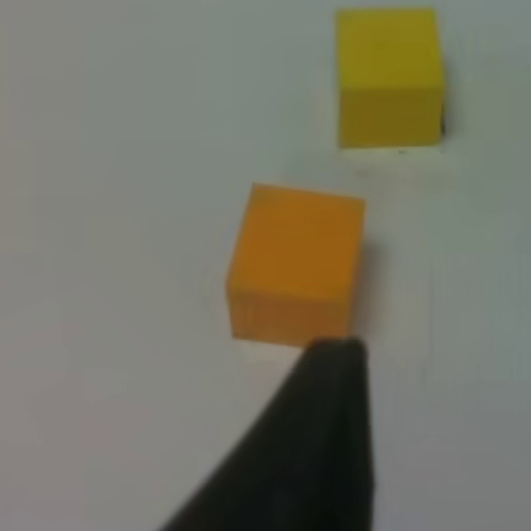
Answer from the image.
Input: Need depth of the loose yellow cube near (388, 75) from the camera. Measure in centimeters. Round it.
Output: The depth is 40 centimeters.
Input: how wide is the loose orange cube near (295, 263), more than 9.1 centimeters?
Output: No.
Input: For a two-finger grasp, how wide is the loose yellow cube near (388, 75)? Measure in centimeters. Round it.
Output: Around 4 centimeters, I'd say.
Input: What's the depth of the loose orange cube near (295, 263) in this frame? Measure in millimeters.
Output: That's 353 millimeters.
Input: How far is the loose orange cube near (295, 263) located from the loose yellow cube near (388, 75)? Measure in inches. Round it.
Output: My estimate is 3 inches.
